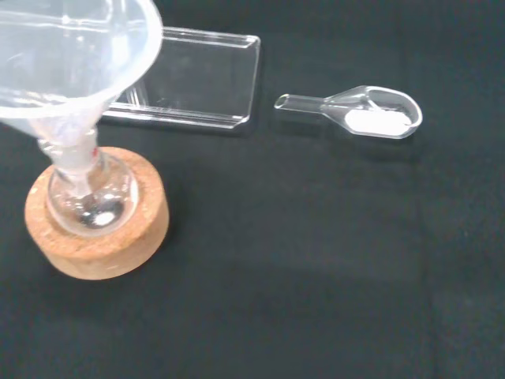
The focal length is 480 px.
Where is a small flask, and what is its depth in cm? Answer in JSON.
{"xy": [87, 197], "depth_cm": 26.3}
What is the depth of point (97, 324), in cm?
28.1
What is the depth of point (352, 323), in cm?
28.6
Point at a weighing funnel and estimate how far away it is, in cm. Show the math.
Position in the image: (370, 112)
Edge pixels: (278, 98), (422, 118)
Span in the image = sqrt((422 - 278)^2 + (118 - 98)^2) = 145 px
Real span: about 10.9 cm
Depth = focal length * real span / span in the image = 480 * 10.9 / 145 = 36.1 cm
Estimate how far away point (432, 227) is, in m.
0.324
